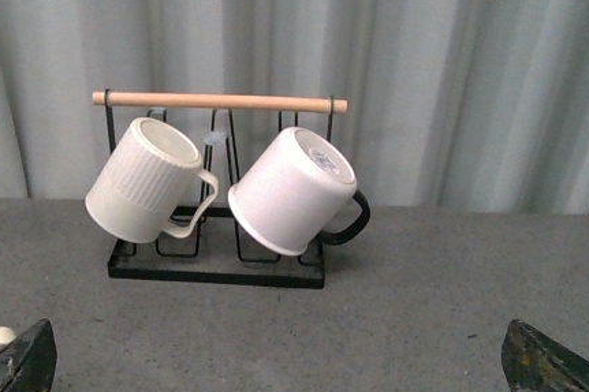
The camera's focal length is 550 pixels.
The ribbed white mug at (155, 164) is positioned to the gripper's left.
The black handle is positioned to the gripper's right.
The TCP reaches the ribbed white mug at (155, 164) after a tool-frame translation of 70 mm left, 136 mm down and 363 mm forward.
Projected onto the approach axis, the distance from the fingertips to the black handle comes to 378 mm.
